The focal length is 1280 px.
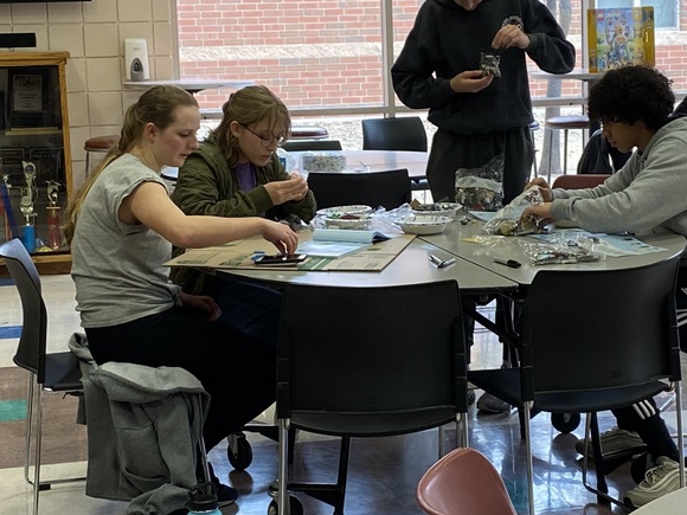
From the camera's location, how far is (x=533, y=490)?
3.58m

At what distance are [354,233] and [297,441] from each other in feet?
3.28

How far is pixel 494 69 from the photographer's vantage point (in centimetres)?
448

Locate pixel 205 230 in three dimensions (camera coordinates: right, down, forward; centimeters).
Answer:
(-37, -7, 349)

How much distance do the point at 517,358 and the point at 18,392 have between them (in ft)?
6.63

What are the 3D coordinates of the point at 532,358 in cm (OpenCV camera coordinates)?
(47, 25, 320)

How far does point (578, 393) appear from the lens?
3.38 meters

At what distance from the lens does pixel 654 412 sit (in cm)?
372

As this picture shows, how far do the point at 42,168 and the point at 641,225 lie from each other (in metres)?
5.20

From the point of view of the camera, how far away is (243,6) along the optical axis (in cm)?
886

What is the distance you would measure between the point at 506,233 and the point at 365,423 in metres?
0.96

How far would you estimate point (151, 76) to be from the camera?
27.7 ft

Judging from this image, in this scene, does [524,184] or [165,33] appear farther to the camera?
[165,33]

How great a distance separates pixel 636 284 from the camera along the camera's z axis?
10.5 feet

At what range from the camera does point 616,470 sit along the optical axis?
4.06 meters

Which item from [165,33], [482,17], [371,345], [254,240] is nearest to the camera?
[371,345]

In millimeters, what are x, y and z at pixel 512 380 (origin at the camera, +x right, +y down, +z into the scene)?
(453, 330, 3422)

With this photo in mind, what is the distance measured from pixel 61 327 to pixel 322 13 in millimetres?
3662

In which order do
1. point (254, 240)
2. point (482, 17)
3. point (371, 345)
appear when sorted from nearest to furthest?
point (371, 345) → point (254, 240) → point (482, 17)

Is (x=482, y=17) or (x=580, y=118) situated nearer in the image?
(x=482, y=17)

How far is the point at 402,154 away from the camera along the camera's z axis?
6.10 m

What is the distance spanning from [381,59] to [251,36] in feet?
3.13

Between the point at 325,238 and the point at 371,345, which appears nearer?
the point at 371,345
